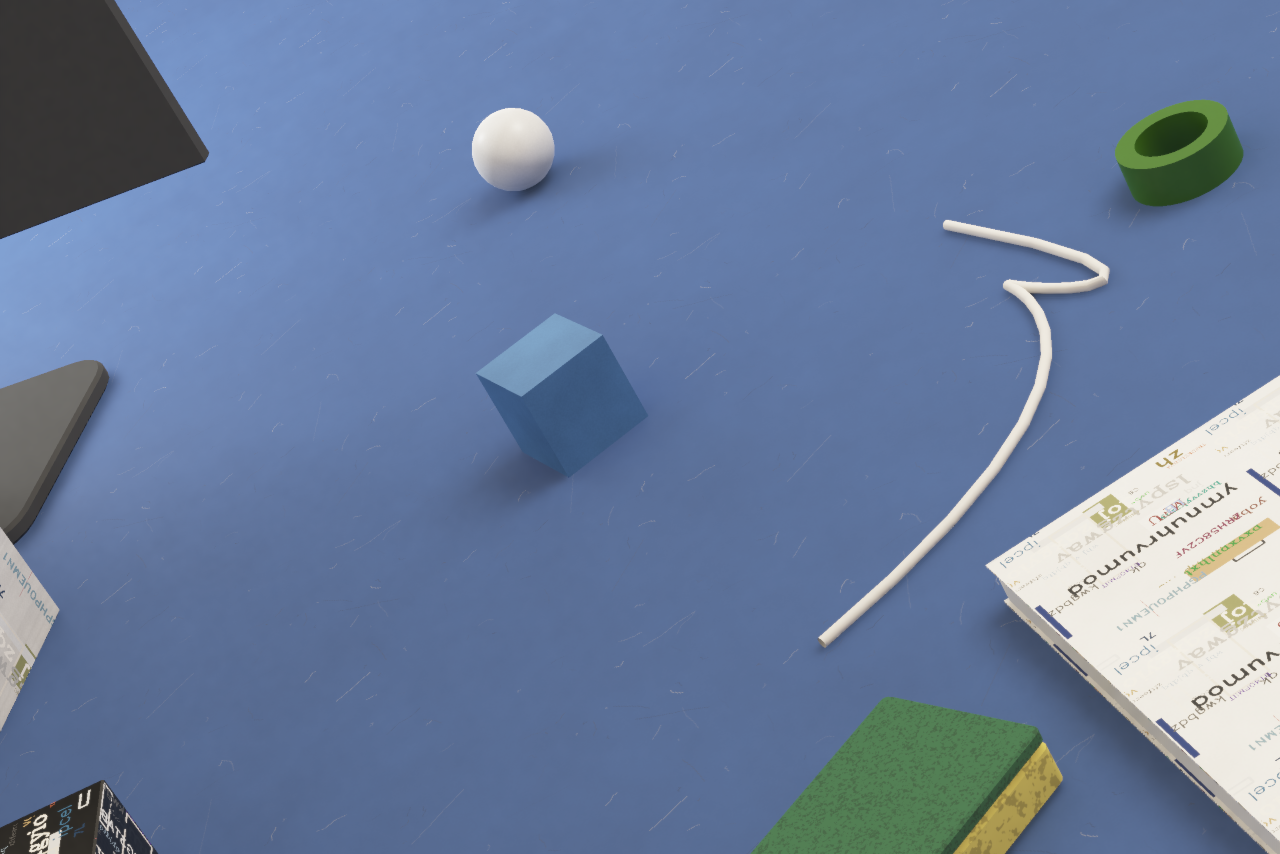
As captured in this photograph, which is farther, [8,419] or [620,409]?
[8,419]

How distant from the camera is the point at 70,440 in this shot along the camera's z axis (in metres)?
1.509

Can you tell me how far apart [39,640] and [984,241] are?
47.0 cm

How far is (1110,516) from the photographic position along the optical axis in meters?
1.012

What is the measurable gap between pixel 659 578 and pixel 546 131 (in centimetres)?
41.3

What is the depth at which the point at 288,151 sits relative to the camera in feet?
5.642

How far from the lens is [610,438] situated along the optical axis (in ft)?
4.111

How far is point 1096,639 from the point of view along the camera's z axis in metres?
0.959

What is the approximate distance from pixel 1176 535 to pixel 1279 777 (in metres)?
0.138

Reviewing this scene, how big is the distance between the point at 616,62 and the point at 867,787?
0.734 metres

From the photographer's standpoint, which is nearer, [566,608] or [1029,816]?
[1029,816]

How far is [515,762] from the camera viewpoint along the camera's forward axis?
1.091 metres

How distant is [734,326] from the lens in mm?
1289

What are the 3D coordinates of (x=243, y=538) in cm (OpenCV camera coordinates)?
(-18.2, 5.1, 134.2)

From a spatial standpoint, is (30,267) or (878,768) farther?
(30,267)

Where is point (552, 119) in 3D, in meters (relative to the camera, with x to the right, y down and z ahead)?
(-0.047, -0.166, 1.575)

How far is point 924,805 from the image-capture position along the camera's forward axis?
92.1 centimetres
